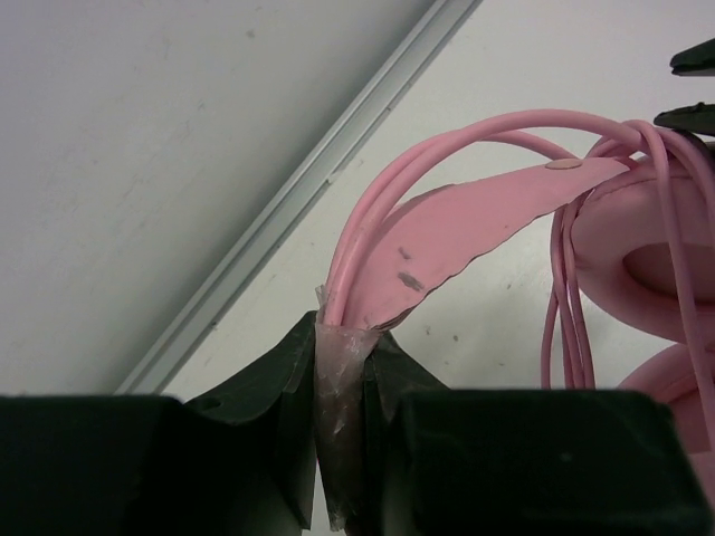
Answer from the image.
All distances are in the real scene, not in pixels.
The direct distance between point 520,66 and point 344,414 works out to 470 millimetres.
As the crow flies, point 9,127 to point 200,37 is 154 millimetres.
Point 344,414 sits 104 millimetres from the camera.
Between point 9,127 and point 609,133, the object deeper in the scene is point 9,127.
